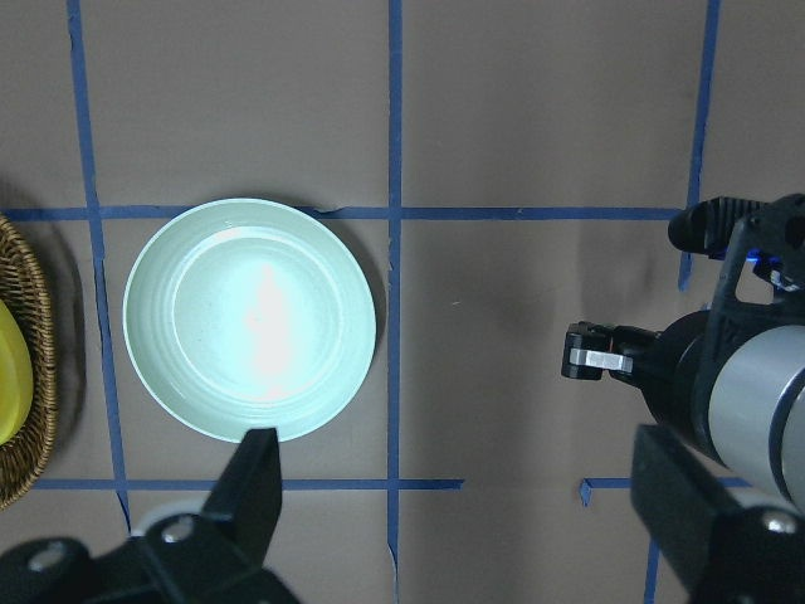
Measured left/right from the fingertips, the pale mint-green plate located at (249, 308) sits 15 cm to the left.
Projected onto the approach axis, the distance from the fingertips to the pale mint-green plate located at (249, 308) comes to 31 cm.
